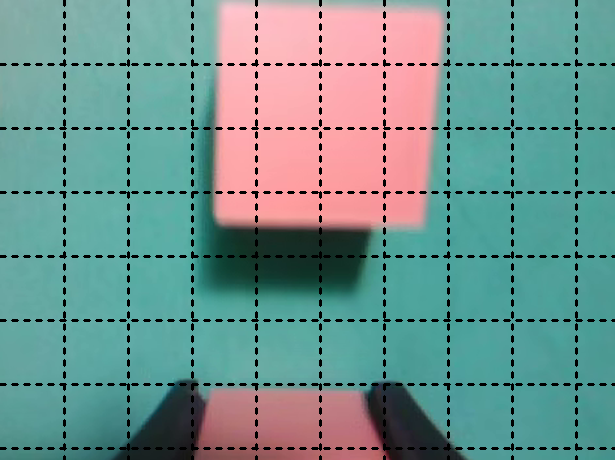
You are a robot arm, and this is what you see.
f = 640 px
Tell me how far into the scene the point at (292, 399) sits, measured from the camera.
4.6 inches

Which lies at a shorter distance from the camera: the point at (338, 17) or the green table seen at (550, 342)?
the point at (338, 17)

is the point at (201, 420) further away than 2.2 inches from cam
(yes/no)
yes

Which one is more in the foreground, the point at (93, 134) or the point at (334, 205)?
the point at (334, 205)

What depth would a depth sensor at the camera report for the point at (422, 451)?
3.5 inches

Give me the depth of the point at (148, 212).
4.7 inches

